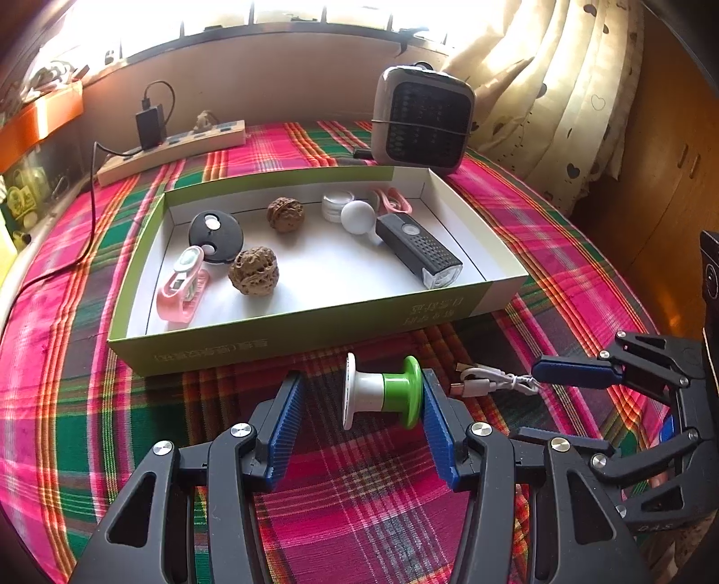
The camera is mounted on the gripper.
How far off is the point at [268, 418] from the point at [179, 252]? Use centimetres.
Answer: Approx. 16.0 cm.
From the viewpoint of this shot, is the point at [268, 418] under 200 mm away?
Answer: Yes.
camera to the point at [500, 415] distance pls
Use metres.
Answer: Approx. 0.131 m.
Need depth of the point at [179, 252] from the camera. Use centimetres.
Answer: Approx. 17.5 cm.
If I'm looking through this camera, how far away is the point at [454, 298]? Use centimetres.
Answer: Approx. 14.1 cm.
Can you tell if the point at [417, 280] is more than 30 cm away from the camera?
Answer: No.
